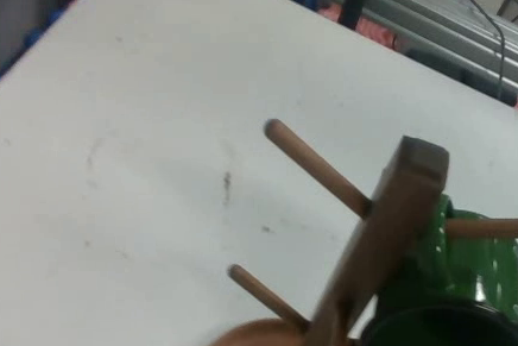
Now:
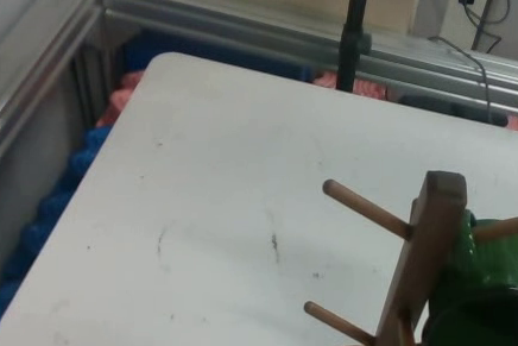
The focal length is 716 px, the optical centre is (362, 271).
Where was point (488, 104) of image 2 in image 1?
[501, 78]
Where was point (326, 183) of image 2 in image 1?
[270, 124]
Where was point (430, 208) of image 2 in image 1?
[398, 184]
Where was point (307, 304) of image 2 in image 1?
[233, 268]
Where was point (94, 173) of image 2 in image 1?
[34, 57]
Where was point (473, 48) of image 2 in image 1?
[499, 13]
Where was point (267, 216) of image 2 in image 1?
[225, 150]
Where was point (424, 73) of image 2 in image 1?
[439, 28]
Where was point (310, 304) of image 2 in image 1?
[237, 269]
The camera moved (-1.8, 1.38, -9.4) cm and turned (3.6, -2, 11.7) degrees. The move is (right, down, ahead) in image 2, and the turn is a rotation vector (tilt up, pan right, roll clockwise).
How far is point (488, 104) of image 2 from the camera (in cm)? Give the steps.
Match in image 1: (501, 78)
Lens distortion: small
Without the rotation = (501, 78) rotated by (-3.6, 2, -11.7) degrees = (487, 98)
Parallax in y = 98 − 104 = -6 px, too small to triangulate
Depth ≈ 111.8 cm
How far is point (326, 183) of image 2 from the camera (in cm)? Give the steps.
Match in image 1: (270, 124)
Lens distortion: small
Without the rotation = (270, 124) rotated by (-3.6, 2, -11.7) degrees = (273, 189)
Parallax in x = 273 − 326 = -53 px
Pixels from centre = 273 − 362 = -89 px
Depth = (focal length × move right − pixels from centre × move ahead) / parallax = (716 × (-1.8) − (-89) × (-9.4)) / (-53) = (-1288.8 − 836.6) / (-53) = -2125.4 / (-53) = 40.1 cm
